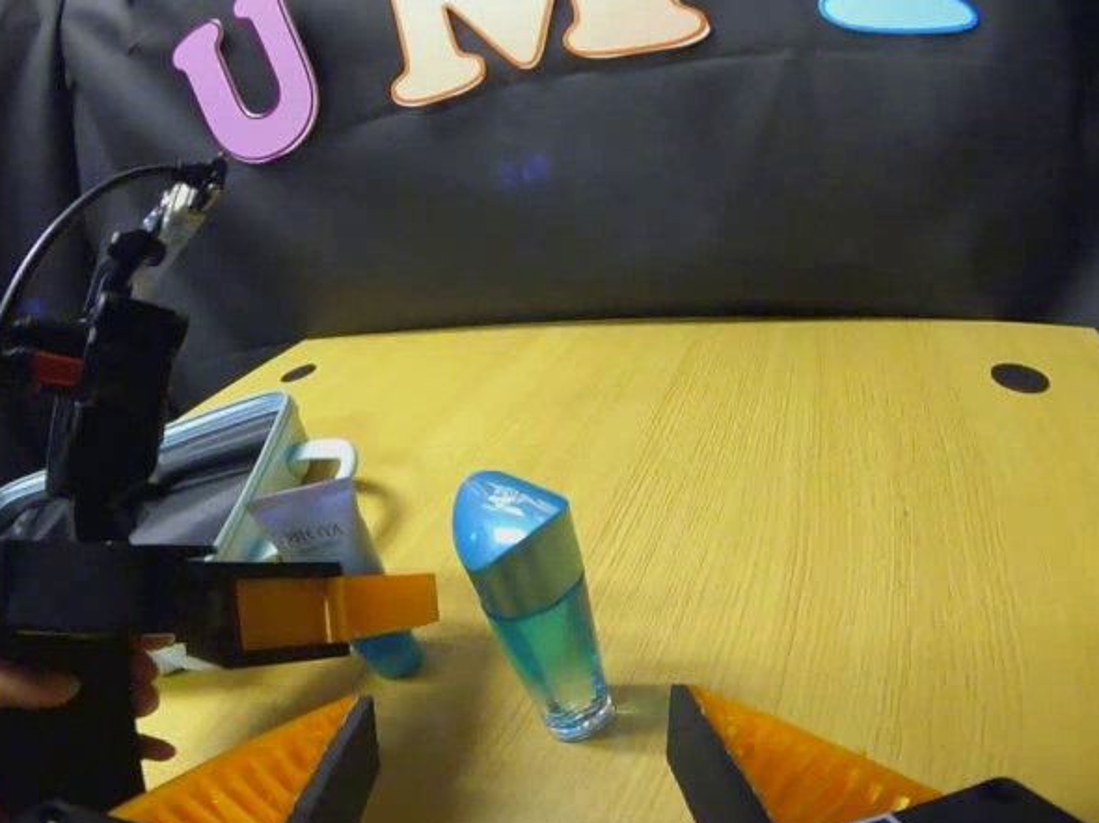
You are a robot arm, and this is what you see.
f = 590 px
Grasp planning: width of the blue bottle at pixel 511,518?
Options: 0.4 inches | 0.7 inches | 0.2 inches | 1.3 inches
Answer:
1.3 inches
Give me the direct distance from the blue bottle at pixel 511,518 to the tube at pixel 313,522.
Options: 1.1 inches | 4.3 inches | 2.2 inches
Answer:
4.3 inches
